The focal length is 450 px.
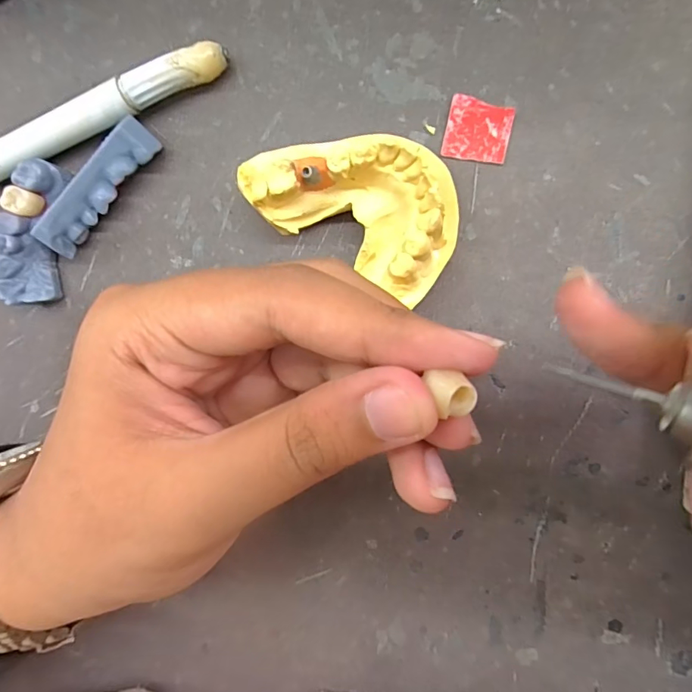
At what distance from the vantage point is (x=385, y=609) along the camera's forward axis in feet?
0.543

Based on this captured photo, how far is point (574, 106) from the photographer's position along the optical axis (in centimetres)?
14.4

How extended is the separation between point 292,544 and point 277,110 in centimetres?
15.5

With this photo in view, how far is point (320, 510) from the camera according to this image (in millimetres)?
166

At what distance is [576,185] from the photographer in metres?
0.145

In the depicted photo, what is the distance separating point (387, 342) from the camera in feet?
0.272

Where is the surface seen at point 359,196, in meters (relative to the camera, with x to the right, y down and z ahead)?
(0.004, -0.047, 0.143)

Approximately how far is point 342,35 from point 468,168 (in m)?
0.061

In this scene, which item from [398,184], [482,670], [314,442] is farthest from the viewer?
[482,670]

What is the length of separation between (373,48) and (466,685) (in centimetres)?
22.4

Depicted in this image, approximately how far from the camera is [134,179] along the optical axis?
0.540ft

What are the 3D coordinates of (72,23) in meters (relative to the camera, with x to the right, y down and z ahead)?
(-0.099, -0.116, 0.164)

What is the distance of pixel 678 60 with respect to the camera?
139 mm

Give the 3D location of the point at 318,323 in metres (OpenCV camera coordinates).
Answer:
(-0.005, -0.004, 0.085)

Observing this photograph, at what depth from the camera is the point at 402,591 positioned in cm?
16.4

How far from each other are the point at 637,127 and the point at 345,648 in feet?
0.668

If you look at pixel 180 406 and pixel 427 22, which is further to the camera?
pixel 427 22

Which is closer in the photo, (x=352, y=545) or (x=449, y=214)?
(x=449, y=214)

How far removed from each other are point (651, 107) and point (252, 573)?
20.7cm

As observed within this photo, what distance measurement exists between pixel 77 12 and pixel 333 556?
0.218m

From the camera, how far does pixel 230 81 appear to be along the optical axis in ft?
0.517

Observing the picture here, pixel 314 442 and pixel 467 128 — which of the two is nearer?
pixel 314 442

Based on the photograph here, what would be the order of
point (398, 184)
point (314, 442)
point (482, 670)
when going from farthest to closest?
point (482, 670) → point (398, 184) → point (314, 442)
